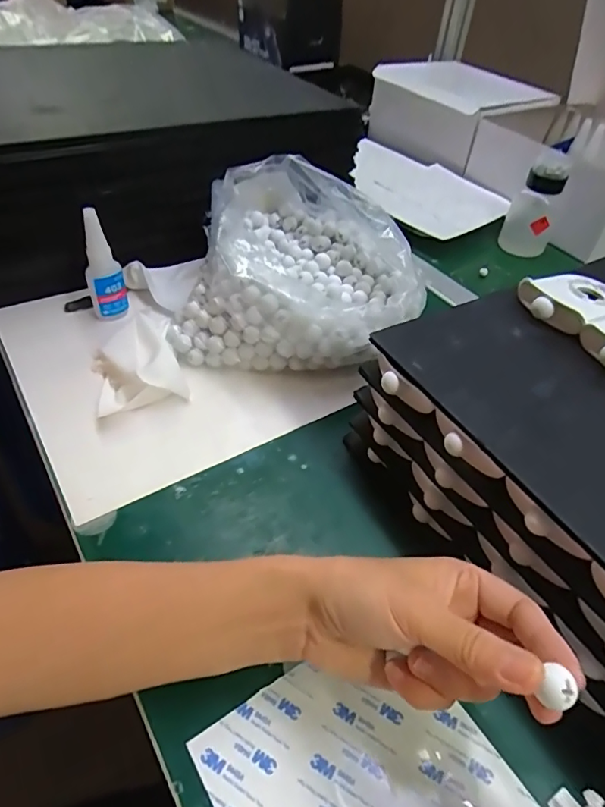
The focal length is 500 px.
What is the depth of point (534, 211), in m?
0.628
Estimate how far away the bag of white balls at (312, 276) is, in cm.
50.0
